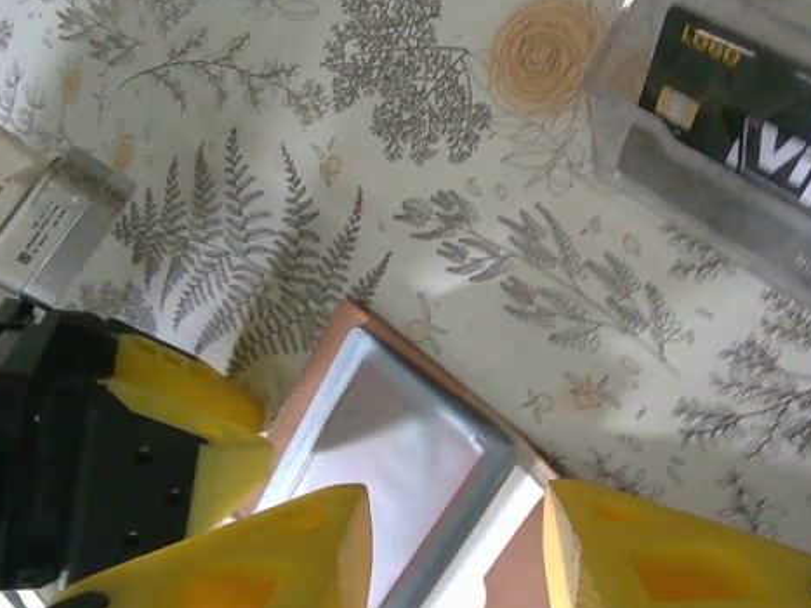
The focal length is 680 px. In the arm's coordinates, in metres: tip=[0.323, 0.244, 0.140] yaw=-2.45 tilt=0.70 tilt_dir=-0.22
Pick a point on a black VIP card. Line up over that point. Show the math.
Black VIP card: at (791, 162)
Spot straight below the gripper: (645, 408)
Offset right in the image ≈ 0.044 m
Offset up in the image ≈ 0.064 m
Image right, in the arm's axes = (cos(yaw), sin(yaw)) = (cos(-2.45), sin(-2.45)) = (-0.770, -0.638)
Image up, in the arm's axes = (-sin(yaw), cos(yaw)) = (0.638, -0.770)
Move = offset right × image right + offset up × image up = 0.044 × (-0.770, -0.638) + 0.064 × (0.638, -0.770) = (0.007, -0.077) m
New position = tip + move = (0.323, 0.244) + (0.007, -0.077) = (0.330, 0.167) m
Distance to move = √(0.007² + (-0.077)²) = 0.077 m
Lined up already (within 0.02 m)? 0.077 ≥ 0.02, so no
